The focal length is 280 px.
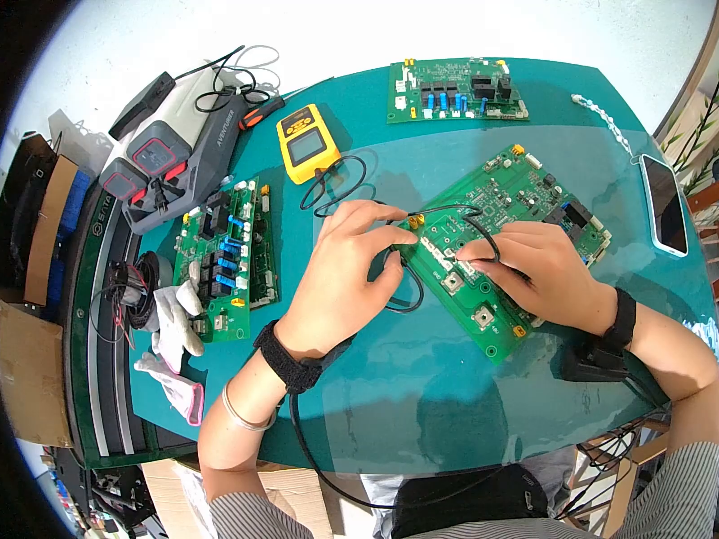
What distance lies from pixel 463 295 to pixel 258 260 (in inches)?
9.30

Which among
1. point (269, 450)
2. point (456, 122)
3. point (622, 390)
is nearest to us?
point (622, 390)

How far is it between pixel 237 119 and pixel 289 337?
43.5 centimetres

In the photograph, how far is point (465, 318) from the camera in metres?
0.24

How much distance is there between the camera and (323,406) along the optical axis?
0.857 ft

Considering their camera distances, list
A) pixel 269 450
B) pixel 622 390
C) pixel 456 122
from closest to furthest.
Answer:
pixel 622 390, pixel 269 450, pixel 456 122

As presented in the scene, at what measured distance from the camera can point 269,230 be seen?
344 mm

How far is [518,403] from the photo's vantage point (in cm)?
20.6

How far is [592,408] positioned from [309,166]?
16.88 inches

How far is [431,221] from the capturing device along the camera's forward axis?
0.927ft

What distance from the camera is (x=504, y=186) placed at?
26.9cm

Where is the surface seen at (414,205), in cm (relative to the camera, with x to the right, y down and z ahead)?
(6.0, -7.2, 29.8)

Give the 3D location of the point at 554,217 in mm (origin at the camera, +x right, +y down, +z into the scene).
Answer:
(188, -52, 217)

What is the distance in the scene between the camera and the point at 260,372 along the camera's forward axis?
0.676 ft

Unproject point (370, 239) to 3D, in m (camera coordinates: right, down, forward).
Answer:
(0.008, -0.023, 0.212)

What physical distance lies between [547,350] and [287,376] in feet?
0.76

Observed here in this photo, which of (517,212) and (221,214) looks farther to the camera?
(221,214)

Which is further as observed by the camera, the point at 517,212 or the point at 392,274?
the point at 517,212

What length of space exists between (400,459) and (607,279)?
295 millimetres

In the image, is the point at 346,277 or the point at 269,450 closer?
the point at 346,277

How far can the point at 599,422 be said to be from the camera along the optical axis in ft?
0.56

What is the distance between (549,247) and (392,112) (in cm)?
29.8

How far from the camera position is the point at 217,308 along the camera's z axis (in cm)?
29.2
